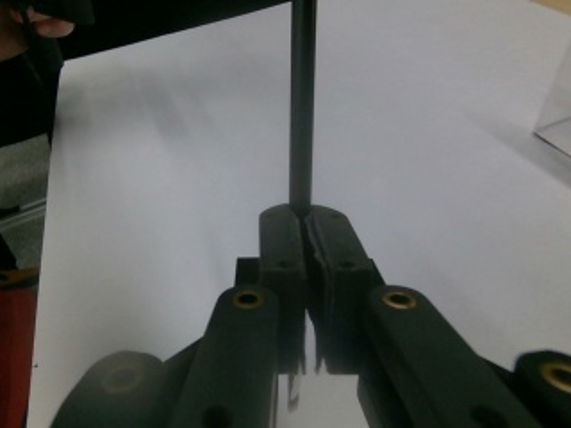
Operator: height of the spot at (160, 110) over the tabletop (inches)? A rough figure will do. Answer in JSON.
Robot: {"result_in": 0}
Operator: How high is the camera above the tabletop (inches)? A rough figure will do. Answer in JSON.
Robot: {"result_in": 7}
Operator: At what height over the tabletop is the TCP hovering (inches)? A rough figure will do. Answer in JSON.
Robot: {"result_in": 4}
